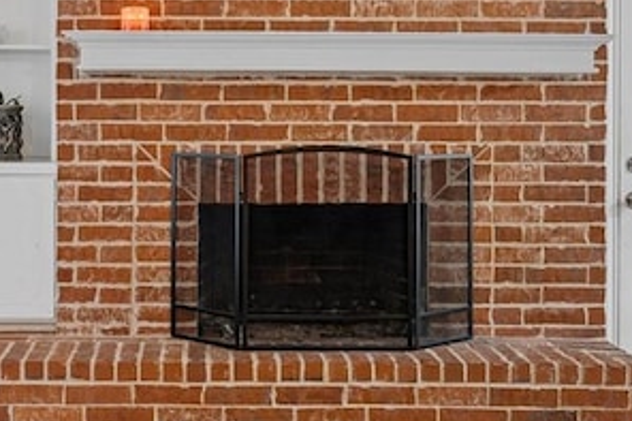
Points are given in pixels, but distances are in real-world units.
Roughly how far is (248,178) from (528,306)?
45.7 inches

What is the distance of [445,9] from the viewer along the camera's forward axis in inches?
149

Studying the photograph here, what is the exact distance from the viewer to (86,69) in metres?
3.49

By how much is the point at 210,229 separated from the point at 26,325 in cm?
79

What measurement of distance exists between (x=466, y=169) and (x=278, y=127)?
71 cm

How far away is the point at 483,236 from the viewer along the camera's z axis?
3.90 m

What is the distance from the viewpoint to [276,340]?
12.2ft

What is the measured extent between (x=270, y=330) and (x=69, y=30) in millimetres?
1321

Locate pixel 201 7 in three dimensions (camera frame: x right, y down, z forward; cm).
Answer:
(-42, -75, 366)

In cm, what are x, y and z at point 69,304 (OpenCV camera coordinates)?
(-92, 35, 372)

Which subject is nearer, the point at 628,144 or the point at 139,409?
the point at 139,409

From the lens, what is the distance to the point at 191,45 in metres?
3.52

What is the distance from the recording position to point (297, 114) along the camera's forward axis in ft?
12.3

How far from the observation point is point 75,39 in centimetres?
347

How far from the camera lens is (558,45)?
371 cm

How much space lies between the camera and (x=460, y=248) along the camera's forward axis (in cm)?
383

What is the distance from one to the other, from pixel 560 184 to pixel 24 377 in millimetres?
2085

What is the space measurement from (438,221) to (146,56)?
1.23m

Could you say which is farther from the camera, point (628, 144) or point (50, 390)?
point (628, 144)

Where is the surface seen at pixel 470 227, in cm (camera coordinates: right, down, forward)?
(56, 6, 383)
